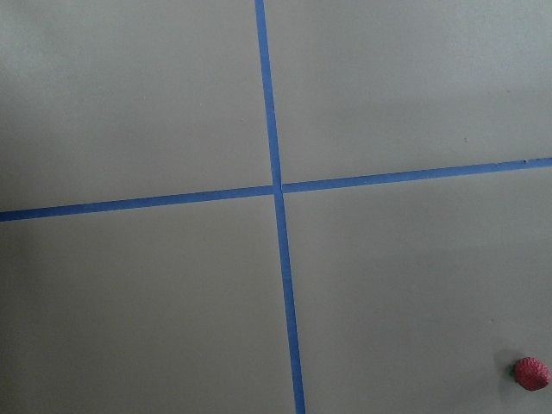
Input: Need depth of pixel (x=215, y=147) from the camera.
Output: Approx. 42.7 cm.
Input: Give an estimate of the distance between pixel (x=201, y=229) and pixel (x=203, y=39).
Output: Approx. 20.7 cm.
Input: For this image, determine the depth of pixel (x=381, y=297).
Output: Approx. 41.5 cm.
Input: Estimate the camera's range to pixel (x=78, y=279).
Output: Approx. 41.6 cm.
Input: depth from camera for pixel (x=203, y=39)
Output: Approx. 43.5 cm.
